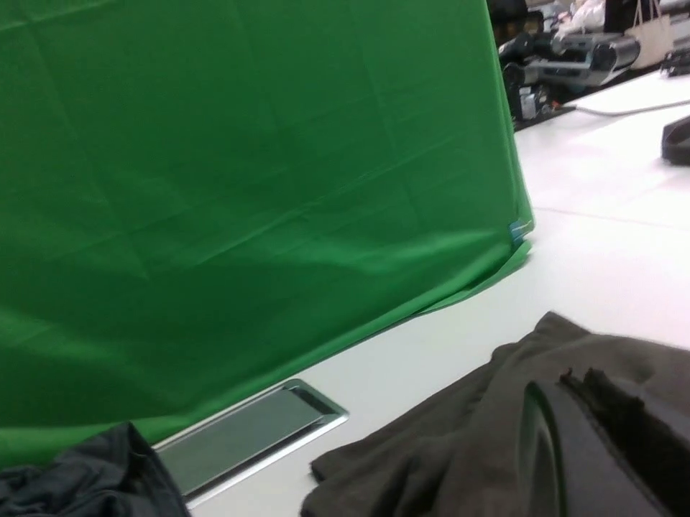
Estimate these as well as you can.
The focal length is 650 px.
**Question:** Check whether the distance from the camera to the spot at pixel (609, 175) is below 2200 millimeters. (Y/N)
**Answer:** Y.

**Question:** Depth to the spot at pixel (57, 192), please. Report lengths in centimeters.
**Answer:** 59.6 centimeters.

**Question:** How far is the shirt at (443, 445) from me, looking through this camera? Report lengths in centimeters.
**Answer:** 51.9 centimeters.

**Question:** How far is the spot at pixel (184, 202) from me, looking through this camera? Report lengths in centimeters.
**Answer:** 65.9 centimeters.

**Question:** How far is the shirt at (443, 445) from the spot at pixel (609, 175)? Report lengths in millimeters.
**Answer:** 874 millimeters.

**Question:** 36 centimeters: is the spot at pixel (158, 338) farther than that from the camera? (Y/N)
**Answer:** Y.

